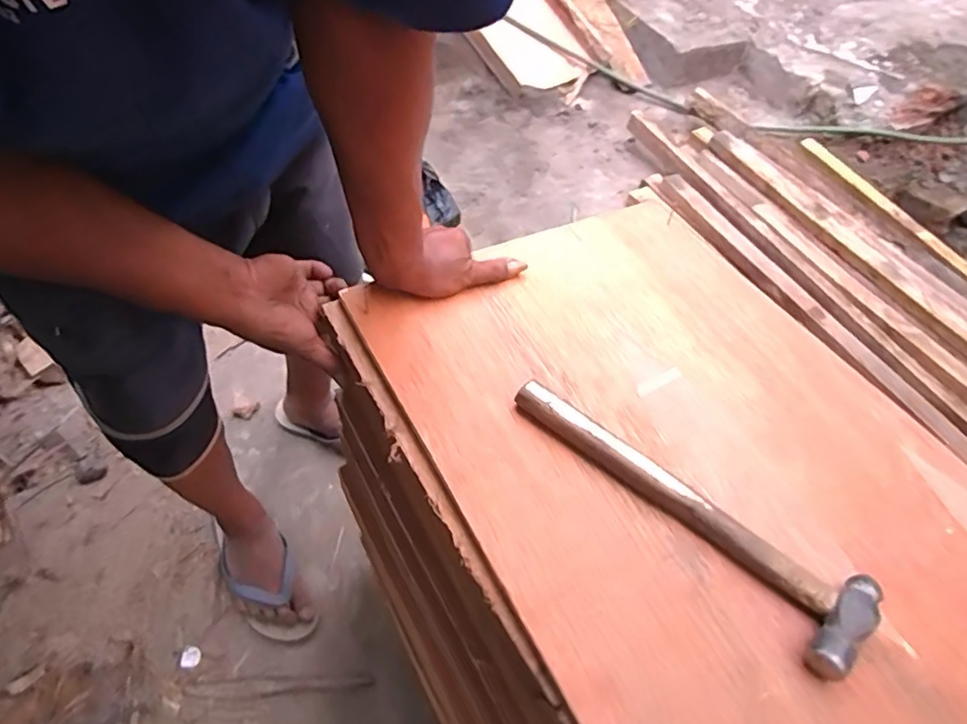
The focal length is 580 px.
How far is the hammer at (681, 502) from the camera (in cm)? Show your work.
Edge pixels: (531, 380), (852, 668)
Physical size across the line of sight ≈ 32.6 cm
Size in the image = sqrt((852 - 531)^2 + (668 - 380)^2) = 431 px
Distance = focal length * physical size / size in the image = 580 * 32.6 / 431 = 43.9 cm
